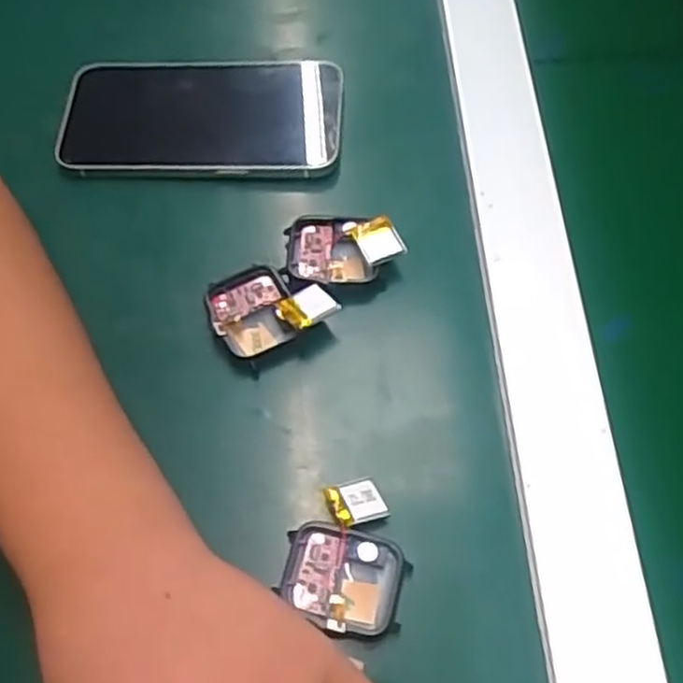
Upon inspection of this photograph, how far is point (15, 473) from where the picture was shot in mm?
238

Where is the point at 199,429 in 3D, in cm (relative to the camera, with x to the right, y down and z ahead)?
(-6.1, 3.8, 31.0)

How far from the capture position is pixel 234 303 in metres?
0.33

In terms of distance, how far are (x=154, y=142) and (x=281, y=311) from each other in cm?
12.2

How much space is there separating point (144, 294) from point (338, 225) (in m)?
0.10

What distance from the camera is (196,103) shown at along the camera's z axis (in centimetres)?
39.2

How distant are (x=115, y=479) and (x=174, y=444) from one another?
0.06 metres

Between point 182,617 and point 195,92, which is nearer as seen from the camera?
point 182,617

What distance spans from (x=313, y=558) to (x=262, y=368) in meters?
0.09

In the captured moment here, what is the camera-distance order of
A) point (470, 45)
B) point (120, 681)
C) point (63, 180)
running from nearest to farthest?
1. point (120, 681)
2. point (63, 180)
3. point (470, 45)

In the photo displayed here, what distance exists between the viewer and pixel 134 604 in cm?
21.9

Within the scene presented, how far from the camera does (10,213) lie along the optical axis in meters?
0.31

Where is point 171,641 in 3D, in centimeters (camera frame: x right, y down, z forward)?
(-5.1, 8.9, 21.1)

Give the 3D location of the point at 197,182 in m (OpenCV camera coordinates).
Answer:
(-0.074, -0.081, 0.374)

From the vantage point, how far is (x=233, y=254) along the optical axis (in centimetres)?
34.6

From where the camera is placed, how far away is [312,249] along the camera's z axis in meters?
0.35

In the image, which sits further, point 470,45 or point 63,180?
point 470,45

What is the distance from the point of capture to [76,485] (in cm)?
24.2

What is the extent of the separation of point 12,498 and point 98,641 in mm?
58

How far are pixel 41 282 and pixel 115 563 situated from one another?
12.5 centimetres

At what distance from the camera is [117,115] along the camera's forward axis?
0.39 metres

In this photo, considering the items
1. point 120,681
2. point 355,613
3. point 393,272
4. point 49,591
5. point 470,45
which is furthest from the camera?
point 470,45

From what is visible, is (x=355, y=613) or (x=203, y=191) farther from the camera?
(x=203, y=191)
